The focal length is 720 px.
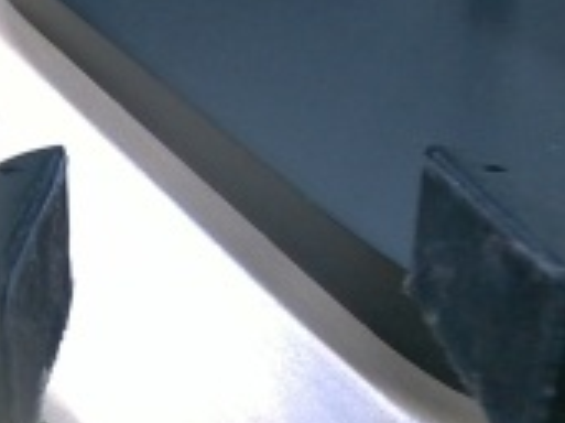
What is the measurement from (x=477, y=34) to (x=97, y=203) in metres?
0.110

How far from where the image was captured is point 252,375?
146 millimetres

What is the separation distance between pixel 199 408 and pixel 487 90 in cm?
10.6

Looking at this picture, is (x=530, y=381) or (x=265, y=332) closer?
(x=530, y=381)

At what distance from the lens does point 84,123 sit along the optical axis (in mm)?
186

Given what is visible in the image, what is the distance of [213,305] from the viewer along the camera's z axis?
0.509 feet

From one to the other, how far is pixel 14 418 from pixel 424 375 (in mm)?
95

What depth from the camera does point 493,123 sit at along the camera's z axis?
0.591 feet

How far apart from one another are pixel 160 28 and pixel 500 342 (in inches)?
6.06

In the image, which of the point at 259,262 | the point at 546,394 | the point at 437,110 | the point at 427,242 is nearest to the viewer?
the point at 546,394

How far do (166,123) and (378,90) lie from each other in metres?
0.056

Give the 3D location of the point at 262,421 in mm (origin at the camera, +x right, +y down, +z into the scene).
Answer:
(-4, 40, 141)

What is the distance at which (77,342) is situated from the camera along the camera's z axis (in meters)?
0.150

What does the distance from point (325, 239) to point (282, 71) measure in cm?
6.9

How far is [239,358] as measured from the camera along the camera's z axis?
148 mm

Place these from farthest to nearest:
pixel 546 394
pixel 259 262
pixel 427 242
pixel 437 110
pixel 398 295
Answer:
pixel 437 110 > pixel 259 262 > pixel 398 295 > pixel 427 242 > pixel 546 394

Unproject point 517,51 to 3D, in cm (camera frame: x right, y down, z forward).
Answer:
(6.0, -4.2, 19.4)

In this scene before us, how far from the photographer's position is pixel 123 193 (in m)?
0.172

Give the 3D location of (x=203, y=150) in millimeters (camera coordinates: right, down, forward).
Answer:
(-18, -14, 162)

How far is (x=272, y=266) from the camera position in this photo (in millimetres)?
161

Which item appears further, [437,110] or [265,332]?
[437,110]

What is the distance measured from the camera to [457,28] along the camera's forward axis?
201 millimetres

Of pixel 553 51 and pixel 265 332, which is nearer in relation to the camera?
pixel 265 332
